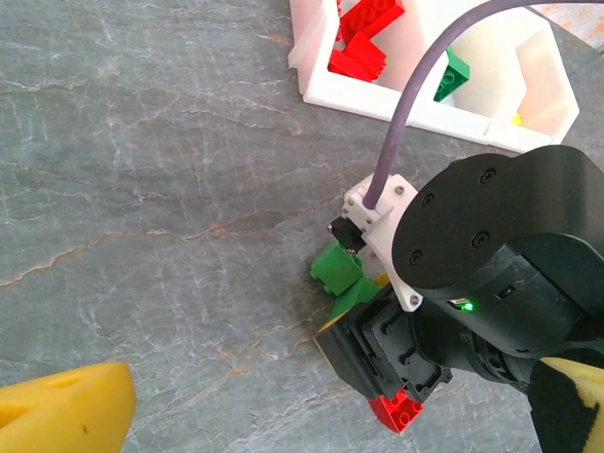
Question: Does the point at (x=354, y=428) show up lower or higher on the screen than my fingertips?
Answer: lower

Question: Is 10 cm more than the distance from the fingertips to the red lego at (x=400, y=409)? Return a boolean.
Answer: false

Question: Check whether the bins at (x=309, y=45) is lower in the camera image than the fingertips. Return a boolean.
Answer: false

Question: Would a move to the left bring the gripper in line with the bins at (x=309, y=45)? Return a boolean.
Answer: true

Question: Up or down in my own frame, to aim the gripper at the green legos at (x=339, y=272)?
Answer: down

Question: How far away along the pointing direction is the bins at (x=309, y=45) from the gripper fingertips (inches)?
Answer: 12.6 in

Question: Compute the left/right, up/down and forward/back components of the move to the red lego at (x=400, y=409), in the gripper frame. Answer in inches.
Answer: 2.2 in to the right, then 7.4 in down, then 5.9 in forward

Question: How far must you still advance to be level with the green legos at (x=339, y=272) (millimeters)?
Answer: 201 mm

